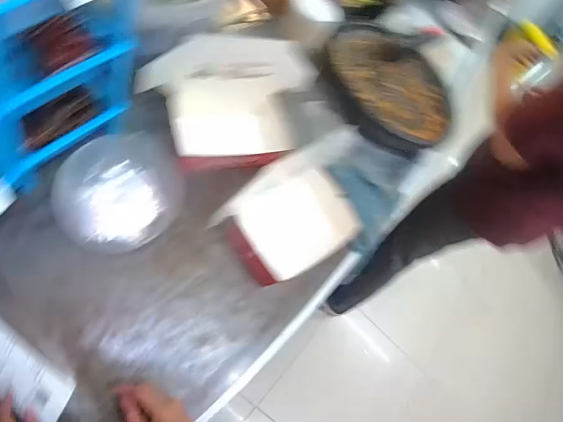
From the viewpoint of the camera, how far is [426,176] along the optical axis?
2.879ft

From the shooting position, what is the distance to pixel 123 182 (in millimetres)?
531

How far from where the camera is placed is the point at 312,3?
739mm

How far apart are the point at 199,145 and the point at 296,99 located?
0.212 metres

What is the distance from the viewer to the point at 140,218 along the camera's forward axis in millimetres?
531

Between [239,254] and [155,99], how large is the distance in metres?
0.285

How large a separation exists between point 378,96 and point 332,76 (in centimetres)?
12.1

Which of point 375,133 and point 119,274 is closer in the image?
point 119,274

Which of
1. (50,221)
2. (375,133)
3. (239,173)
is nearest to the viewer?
(50,221)

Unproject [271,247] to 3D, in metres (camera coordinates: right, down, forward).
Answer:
(-0.014, 0.052, 0.558)

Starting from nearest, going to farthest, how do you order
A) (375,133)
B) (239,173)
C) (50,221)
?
(50,221), (239,173), (375,133)

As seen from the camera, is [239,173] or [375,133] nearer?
[239,173]

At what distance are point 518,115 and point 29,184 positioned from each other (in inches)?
34.84

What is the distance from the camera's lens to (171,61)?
56.0 cm

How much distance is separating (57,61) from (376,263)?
111.1cm

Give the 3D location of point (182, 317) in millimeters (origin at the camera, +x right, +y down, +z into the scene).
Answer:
(-140, 154, 536)

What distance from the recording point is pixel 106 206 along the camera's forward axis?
0.513m

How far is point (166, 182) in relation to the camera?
1.849ft

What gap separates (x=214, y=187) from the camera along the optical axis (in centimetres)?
61.9

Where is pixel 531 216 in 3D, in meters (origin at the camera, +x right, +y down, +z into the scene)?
(0.969, 0.023, 1.280)

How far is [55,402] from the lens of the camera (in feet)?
1.344

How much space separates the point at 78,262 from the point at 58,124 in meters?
0.214
